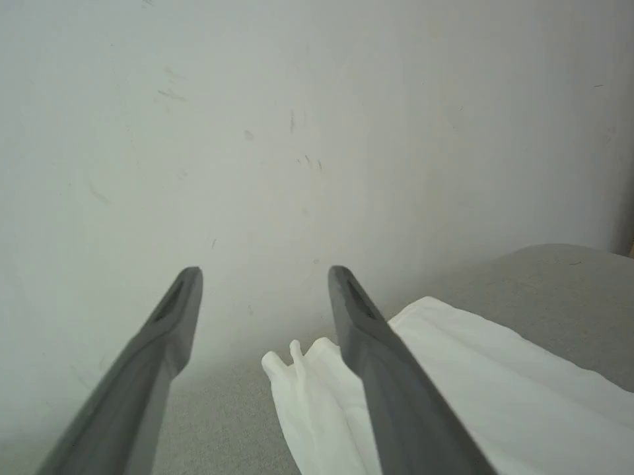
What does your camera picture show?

It shows my two grey gripper fingers in front of a white cloth lying on a grey surface, with a pale wall behind.

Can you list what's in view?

Two gripper fingers, a cloth, a grey surface, a wall

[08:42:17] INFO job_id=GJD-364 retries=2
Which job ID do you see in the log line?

GJD-364

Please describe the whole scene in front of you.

A rumpled white cloth lies on a plain grey surface, towards the lower right of the view. Behind it is a pale wall with a few small marks and scuffs. My two grey gripper fingers reach in from the bottom, held apart.

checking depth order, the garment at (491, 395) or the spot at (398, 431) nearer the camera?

The spot at (398, 431) is nearer the lens.

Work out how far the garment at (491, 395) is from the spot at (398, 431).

Estimated: 0.301 m.

